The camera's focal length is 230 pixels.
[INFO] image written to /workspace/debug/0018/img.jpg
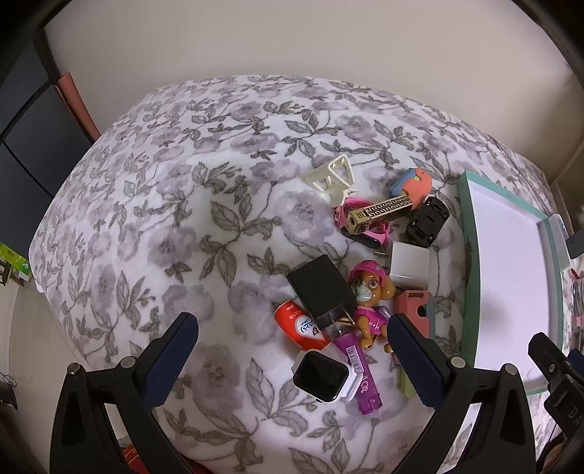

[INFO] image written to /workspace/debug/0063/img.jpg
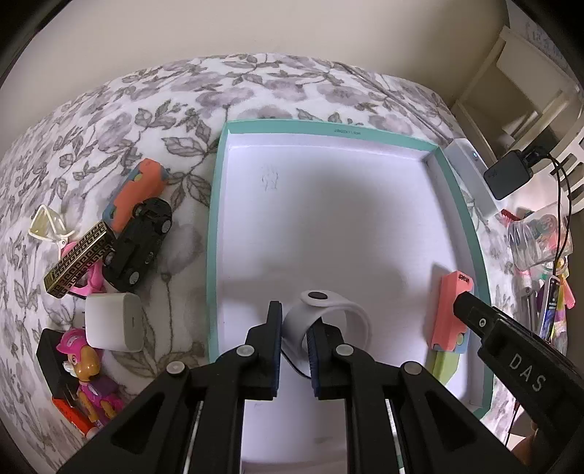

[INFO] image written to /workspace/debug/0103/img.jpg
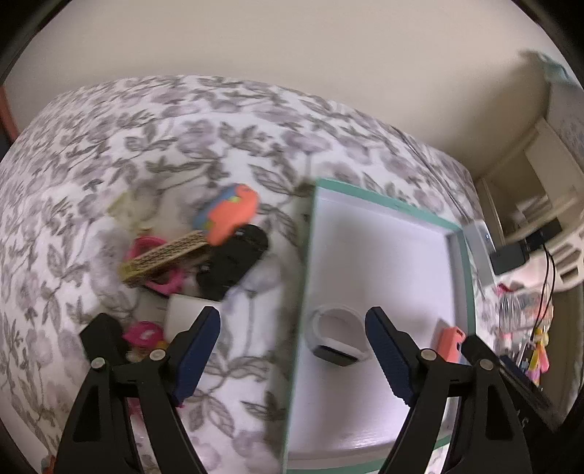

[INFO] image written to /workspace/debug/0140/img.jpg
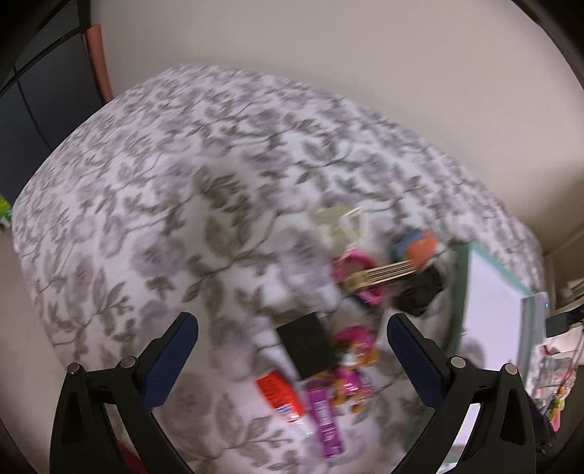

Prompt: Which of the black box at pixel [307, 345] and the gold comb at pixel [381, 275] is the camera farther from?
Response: Farther: the gold comb

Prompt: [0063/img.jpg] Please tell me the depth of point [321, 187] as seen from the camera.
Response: Depth: 18.8 cm.

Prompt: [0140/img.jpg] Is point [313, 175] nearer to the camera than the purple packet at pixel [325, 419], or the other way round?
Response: The purple packet at pixel [325, 419], it seems.

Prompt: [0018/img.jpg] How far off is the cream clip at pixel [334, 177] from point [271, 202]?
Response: About 8.3 cm, straight-line.

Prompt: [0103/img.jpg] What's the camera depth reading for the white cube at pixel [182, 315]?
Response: It's about 15.5 cm away.

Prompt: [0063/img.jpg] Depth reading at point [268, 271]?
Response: Depth: 16.0 cm.

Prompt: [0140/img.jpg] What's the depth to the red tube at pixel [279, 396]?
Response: The depth is 15.9 cm.

